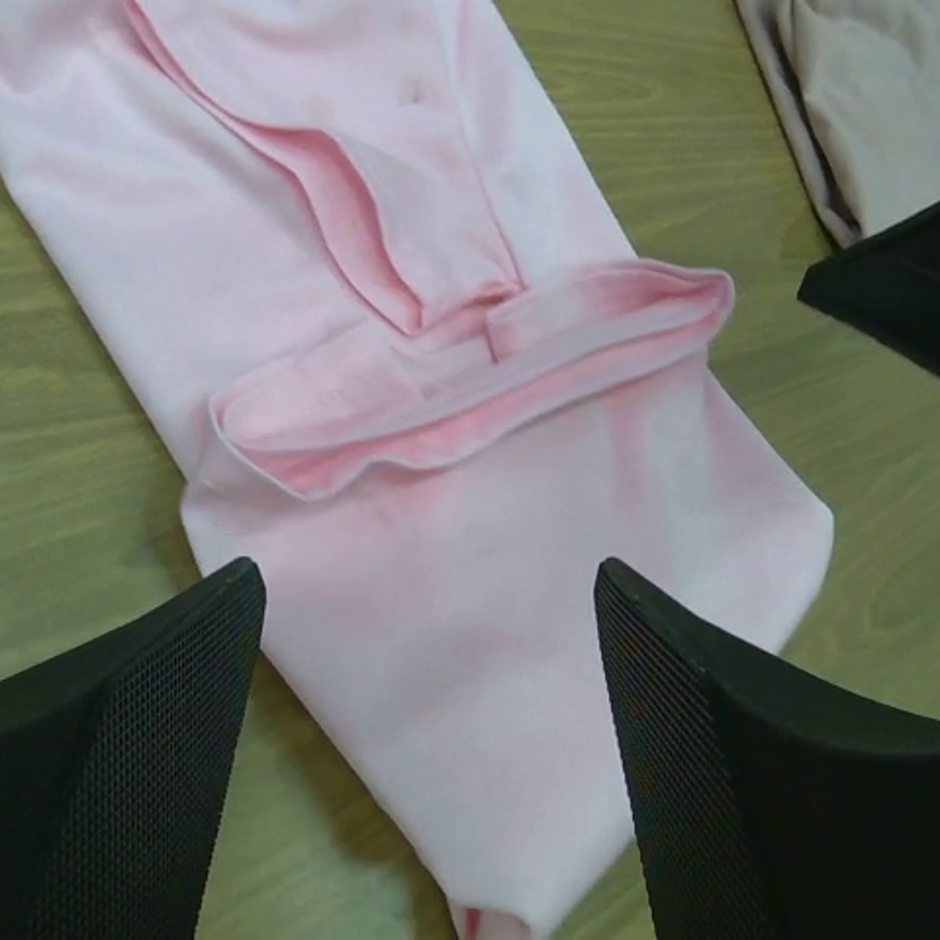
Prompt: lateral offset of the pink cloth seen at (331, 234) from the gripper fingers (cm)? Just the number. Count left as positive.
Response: 4.0

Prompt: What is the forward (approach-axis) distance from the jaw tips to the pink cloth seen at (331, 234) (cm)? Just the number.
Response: 16.8

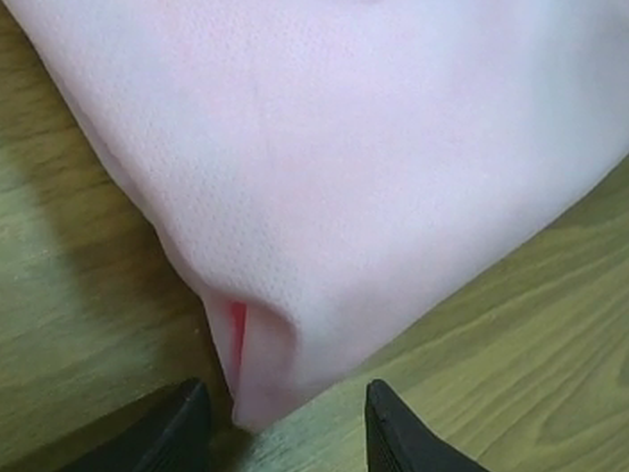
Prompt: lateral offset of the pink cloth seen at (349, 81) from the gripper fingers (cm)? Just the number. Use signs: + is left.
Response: -1.5

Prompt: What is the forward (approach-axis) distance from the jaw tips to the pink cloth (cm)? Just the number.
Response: 6.3

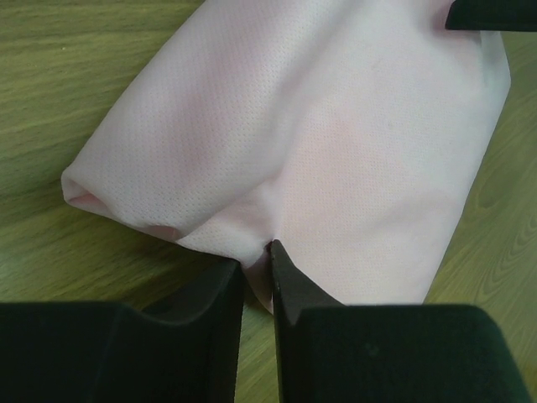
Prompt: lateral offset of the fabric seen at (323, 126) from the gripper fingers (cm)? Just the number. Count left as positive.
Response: -3.1

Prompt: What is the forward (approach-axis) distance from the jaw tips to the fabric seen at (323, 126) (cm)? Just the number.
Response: 4.7

